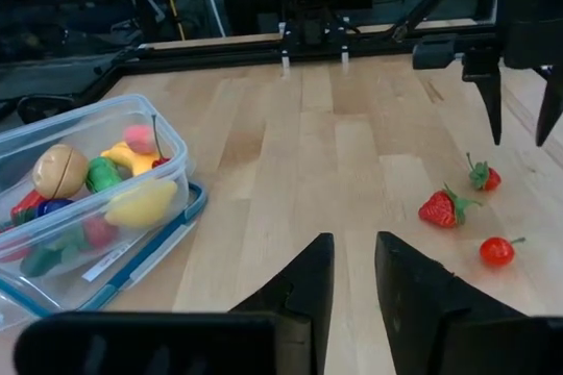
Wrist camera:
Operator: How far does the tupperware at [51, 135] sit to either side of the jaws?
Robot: 29.1 centimeters left
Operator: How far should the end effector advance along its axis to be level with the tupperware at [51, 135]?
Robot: 24.2 centimeters
